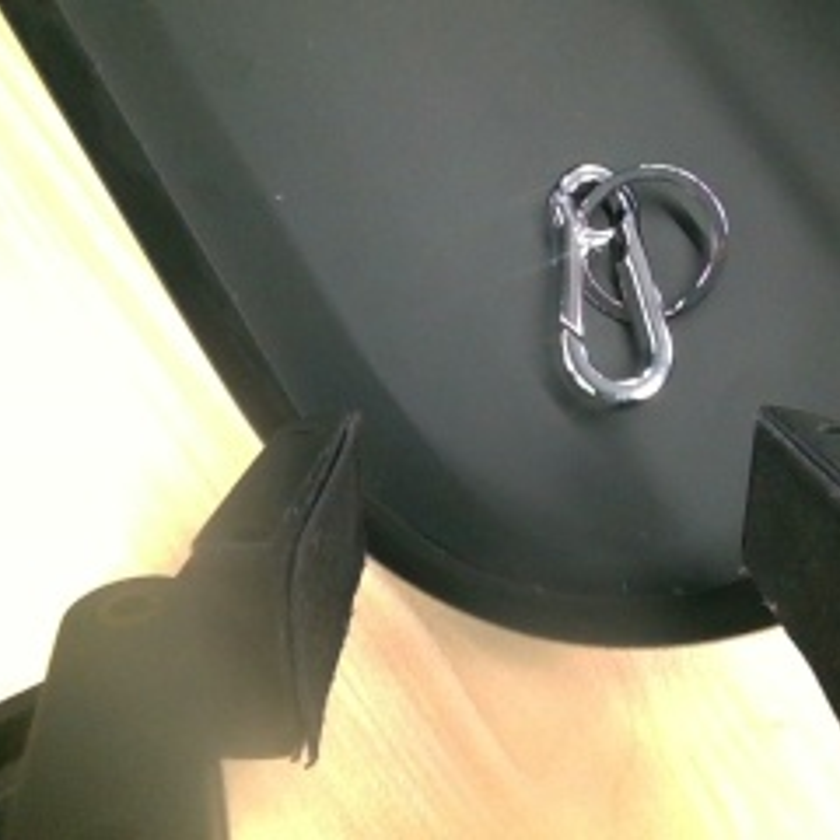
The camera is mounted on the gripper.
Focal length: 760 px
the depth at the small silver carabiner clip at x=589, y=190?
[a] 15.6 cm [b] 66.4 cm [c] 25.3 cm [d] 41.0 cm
[a] 15.6 cm
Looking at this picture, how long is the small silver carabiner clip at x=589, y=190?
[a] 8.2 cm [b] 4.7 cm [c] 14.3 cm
[b] 4.7 cm
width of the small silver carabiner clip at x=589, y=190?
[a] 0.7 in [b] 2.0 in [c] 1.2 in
[c] 1.2 in
